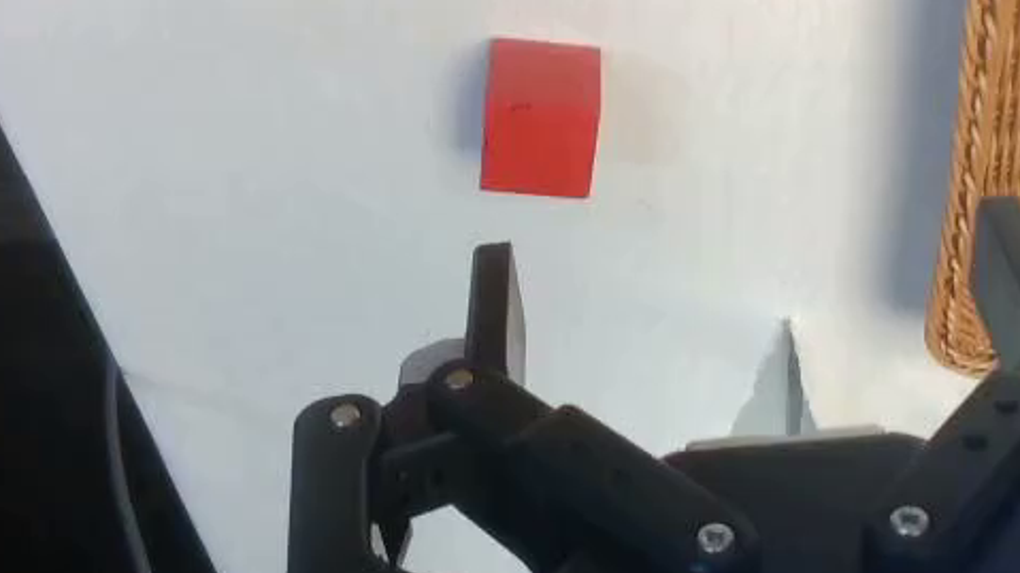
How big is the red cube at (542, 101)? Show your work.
Physical size ≈ 6.6 cm
Endpoints: (534, 192), (548, 44)
Size in the image = √((548 - 534)² + (192 - 44)²) = 149 px
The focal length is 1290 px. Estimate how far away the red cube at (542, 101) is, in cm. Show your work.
Depth = focal length × physical size / size in the image = 1290 × 6.6 / 149 = 57.1 cm
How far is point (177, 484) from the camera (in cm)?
81.2
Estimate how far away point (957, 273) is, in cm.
59.3
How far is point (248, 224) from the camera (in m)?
0.666
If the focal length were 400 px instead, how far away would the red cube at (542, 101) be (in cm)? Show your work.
Depth = focal length × physical size / size in the image = 400 × 6.6 / 149 = 17.7 cm
